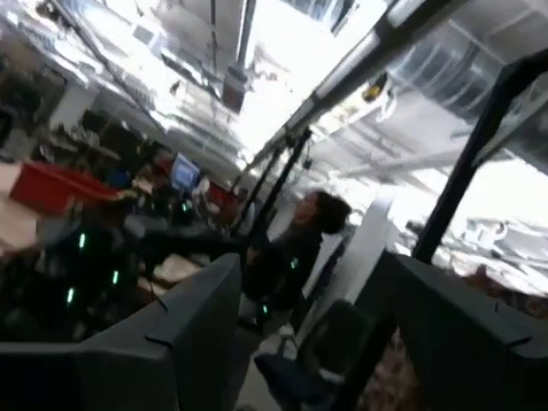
Check whether the distance from the camera to point (248,22) exceeds 2.2 m. (yes/no)
yes
Point (311,107) — depth? Roughly is fine. Reply in plain English.
Looking through the camera, point (311,107) is about 3.0 m away.
I want to know how far point (332,367) is from the camera. Roughly is fine. Reply in plain English.
In this image, the depth of point (332,367) is roughly 2.6 m.
How far is point (311,107) away from point (332,367)? Roughly is fine. Reply in plain English.
Point (332,367) lies at a distance from point (311,107) of about 2.0 m.
What distance separates point (248,22) from point (61,255)? Roughly is fine. Reply in plain English.
The distance separating point (248,22) and point (61,255) is roughly 3.4 m.
How far is point (475,95) away from point (279,357)? Roughly is fine. Reply in plain English.
Point (475,95) and point (279,357) sit about 2.3 m from each other.
Point (208,289) or point (475,95): which one is farther away from the camera? Reply in plain English.
Of point (208,289) and point (475,95), the more remote from the camera is point (475,95).
point (279,357) further than 4.8 m from cam
(yes/no)
no
